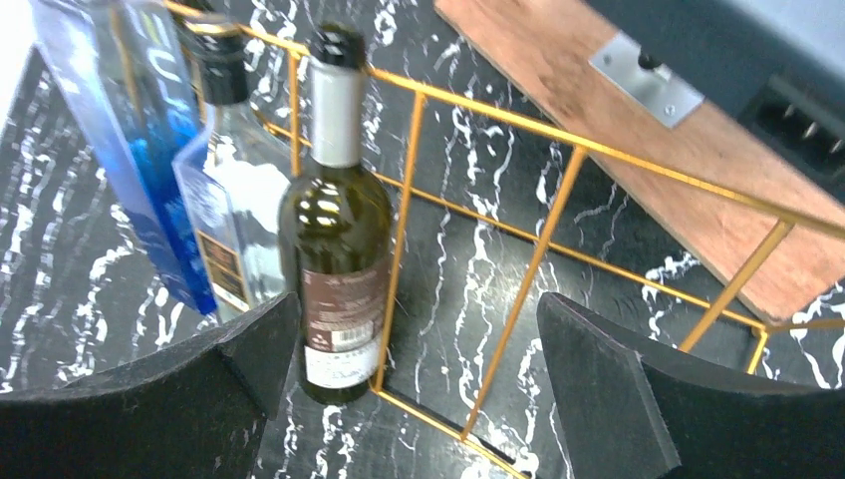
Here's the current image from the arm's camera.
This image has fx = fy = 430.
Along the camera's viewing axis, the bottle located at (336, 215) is 9.9 inches out.
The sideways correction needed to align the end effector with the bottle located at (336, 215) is 1.6 inches to the left.
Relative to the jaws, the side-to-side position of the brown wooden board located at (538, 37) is 5.0 inches to the right.
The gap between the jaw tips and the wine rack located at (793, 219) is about 6.1 inches.
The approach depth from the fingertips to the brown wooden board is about 13.6 inches.
